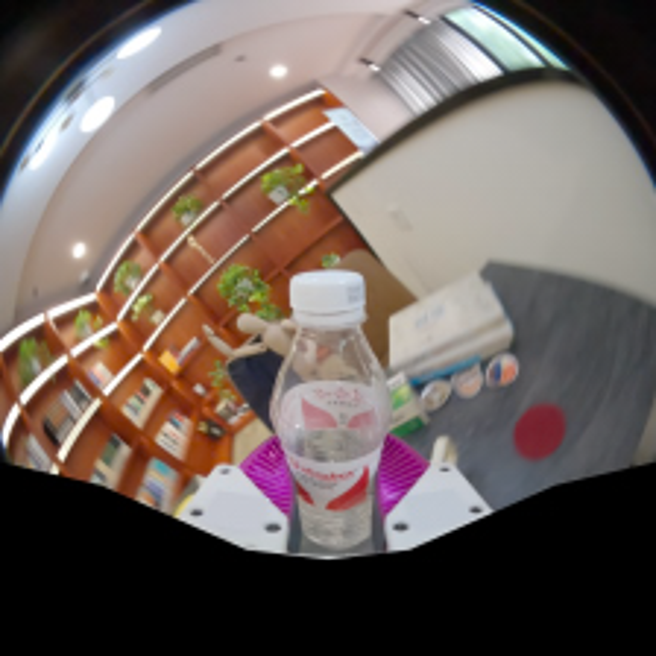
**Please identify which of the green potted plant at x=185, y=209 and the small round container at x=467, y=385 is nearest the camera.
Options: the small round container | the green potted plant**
the small round container

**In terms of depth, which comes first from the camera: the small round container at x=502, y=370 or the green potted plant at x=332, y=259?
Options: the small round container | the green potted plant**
the small round container

